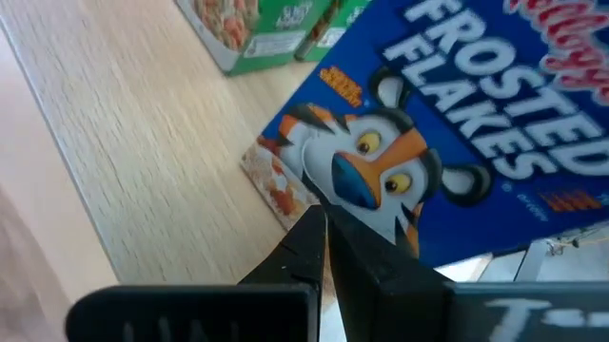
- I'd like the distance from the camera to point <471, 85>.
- Approximately 7 centimeters
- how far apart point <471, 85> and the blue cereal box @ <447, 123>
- Approximately 1 centimeter
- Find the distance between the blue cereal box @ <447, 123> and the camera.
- Approximately 8 centimeters
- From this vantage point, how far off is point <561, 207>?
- Approximately 7 centimeters
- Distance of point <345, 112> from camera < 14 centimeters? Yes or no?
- Yes
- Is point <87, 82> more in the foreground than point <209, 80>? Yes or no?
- Yes
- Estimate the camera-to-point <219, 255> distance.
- Approximately 11 centimeters
